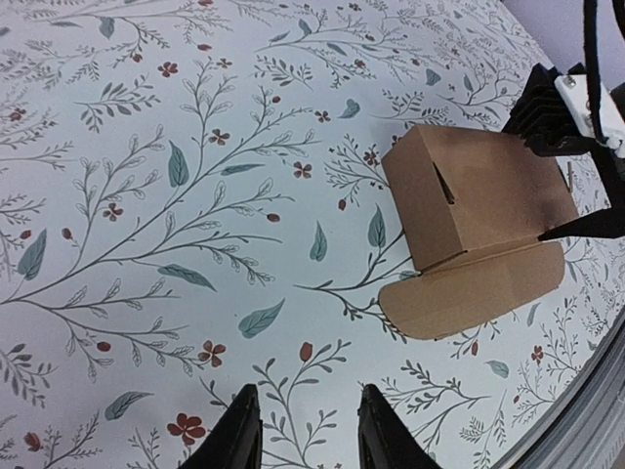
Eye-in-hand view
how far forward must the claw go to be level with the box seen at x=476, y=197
That'd be 13.0 cm.
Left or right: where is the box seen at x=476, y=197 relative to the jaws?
Going by the photo, right.
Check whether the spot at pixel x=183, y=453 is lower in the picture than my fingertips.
Yes.
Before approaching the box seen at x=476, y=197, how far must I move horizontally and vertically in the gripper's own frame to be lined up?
Go 10.9 cm right and 2.1 cm up.
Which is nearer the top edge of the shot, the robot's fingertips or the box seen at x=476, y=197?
The box seen at x=476, y=197 is closer to the top edge than the robot's fingertips.
